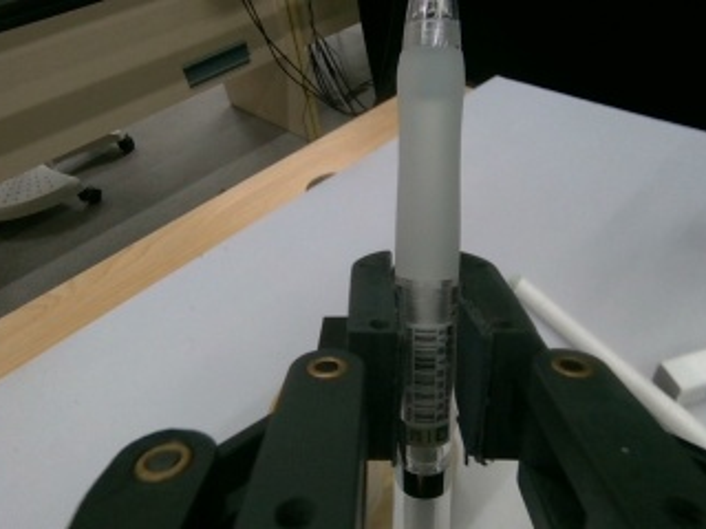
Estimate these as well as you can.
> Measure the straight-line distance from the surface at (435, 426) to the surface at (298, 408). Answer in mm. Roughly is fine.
37
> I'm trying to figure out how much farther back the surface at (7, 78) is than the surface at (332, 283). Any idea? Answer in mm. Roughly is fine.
757
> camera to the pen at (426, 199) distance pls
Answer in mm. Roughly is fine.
85
